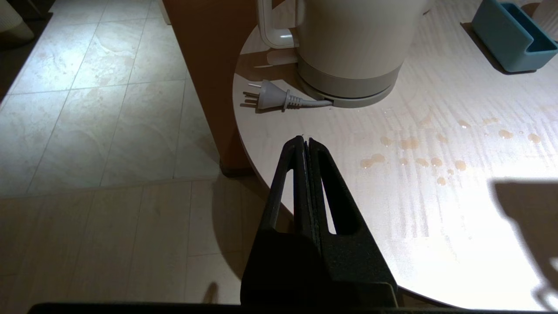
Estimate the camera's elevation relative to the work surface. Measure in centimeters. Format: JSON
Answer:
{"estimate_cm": 28.4}
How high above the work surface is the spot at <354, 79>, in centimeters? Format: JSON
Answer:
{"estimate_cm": 4.7}
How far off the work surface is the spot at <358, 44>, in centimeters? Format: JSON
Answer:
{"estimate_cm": 9.2}
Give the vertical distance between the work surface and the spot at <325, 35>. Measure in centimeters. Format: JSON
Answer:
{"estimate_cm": 9.6}
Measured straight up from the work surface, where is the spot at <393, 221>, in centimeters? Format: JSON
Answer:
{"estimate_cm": 0.0}
